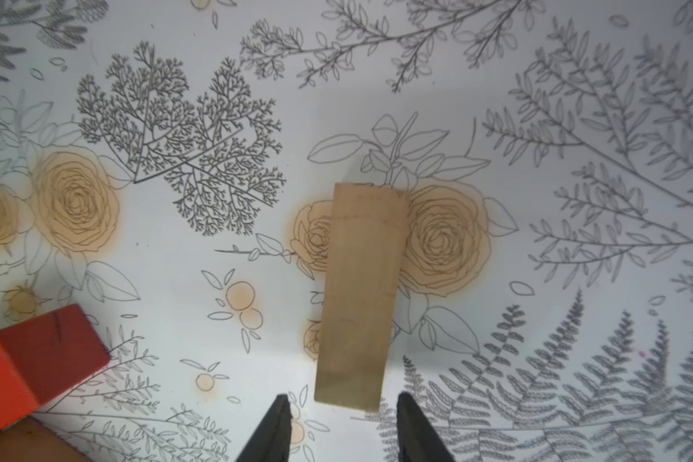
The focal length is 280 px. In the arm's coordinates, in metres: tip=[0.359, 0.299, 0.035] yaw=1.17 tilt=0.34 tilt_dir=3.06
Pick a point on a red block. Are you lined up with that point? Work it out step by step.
Red block: pixel (36, 373)
Going straight down, the gripper lands at: (343, 394)
Gap right in the image ~ -0.112 m
Gap up in the image ~ 0.007 m
Image right, in the arm's axes = (cos(yaw), sin(yaw)) = (cos(1.17), sin(1.17)) = (0.390, 0.921)
Image up, in the arm's axes = (-sin(yaw), cos(yaw)) = (-0.921, 0.390)
Move = gap right * image right + gap up * image up = -0.112 * (0.390, 0.921) + 0.007 * (-0.921, 0.390) = (-0.050, -0.100) m
Goal = tip + move = (0.359, 0.299) + (-0.050, -0.100) = (0.309, 0.199) m
Length of the move = sqrt((-0.050)**2 + (-0.100)**2) = 0.112 m
Lined up (within 0.02 m)? 0.112 >= 0.02, so no
